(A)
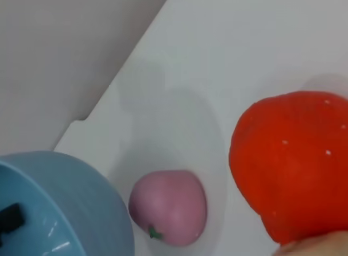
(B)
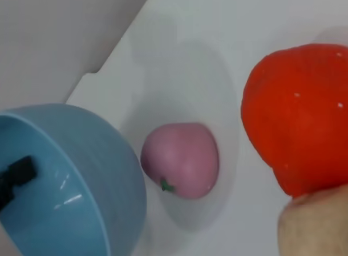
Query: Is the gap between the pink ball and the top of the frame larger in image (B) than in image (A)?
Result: no
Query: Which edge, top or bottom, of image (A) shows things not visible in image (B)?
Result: top
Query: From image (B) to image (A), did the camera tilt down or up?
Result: up
